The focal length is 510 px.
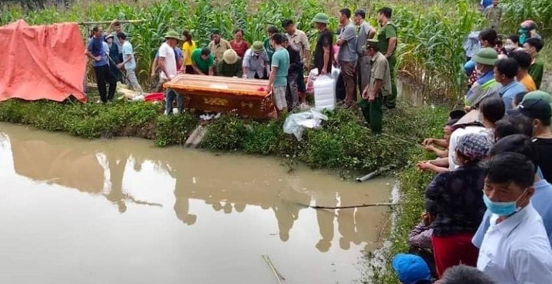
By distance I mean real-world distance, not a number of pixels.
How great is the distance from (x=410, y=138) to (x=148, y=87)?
6014 millimetres

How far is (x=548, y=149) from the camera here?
3194mm

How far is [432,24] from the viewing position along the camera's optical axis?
8.84 meters

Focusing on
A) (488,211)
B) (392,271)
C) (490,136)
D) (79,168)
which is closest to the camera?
(488,211)

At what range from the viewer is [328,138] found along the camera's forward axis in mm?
6974

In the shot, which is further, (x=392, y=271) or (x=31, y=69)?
(x=31, y=69)

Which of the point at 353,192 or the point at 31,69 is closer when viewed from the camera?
the point at 353,192

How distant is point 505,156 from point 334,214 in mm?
3820

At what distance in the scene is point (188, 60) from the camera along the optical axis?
9.17 m

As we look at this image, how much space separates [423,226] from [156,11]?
29.4ft

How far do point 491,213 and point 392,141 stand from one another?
15.2ft

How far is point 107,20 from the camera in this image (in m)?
11.9

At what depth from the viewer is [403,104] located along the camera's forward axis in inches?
325

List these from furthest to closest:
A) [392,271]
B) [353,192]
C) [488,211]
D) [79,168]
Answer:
[79,168] → [353,192] → [392,271] → [488,211]

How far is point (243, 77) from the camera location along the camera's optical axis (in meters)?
8.48

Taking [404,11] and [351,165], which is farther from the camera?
[404,11]

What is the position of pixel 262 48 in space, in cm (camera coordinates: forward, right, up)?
(818, -22, 149)

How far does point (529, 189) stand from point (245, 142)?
5.68 m

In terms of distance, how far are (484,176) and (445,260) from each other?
67 centimetres

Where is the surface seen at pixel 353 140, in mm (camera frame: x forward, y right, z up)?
(6906, 1047, 14)

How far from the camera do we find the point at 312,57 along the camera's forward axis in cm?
844

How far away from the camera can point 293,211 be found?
6.04 metres

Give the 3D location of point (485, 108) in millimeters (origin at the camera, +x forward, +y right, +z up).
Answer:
(3632, 1480, 239)
